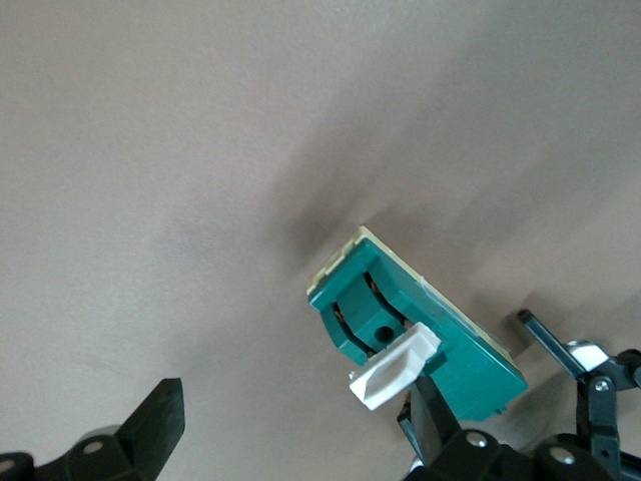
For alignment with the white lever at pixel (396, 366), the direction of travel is right.
